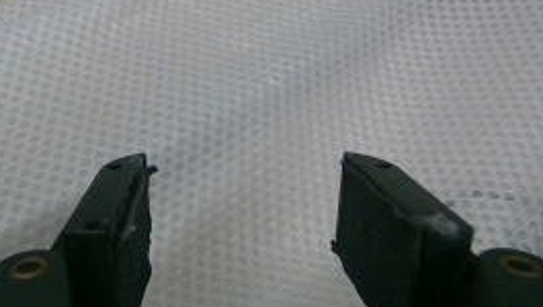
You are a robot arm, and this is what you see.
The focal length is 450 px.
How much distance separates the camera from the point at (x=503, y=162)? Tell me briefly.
The point at (x=503, y=162) lies at roughly 6.8 in from the camera.

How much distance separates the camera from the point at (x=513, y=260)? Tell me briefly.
The point at (x=513, y=260) lies at roughly 2.8 in from the camera.

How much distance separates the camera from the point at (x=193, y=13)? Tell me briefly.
The point at (x=193, y=13) lies at roughly 7.2 in from the camera.

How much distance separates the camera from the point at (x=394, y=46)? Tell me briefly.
The point at (x=394, y=46) lies at roughly 7.9 in from the camera.

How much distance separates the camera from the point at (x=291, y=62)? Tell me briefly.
The point at (x=291, y=62) lies at roughly 7.2 in from the camera.

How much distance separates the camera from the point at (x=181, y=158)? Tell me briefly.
The point at (x=181, y=158) lies at roughly 6.0 in from the camera.

